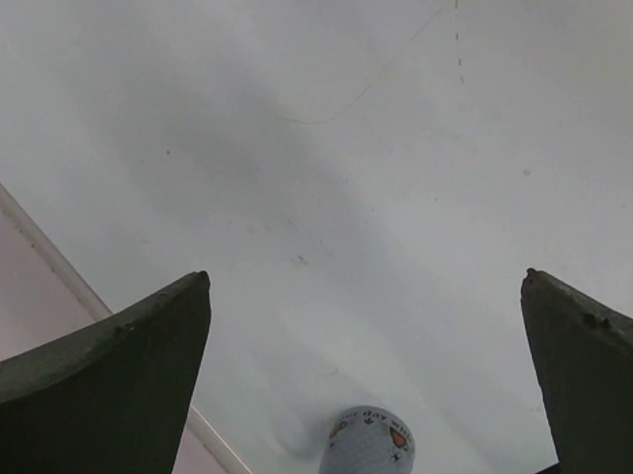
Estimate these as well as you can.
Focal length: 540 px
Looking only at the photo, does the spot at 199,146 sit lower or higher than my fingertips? higher
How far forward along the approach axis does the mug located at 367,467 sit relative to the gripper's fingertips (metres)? 0.019 metres
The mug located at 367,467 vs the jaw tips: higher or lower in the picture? lower
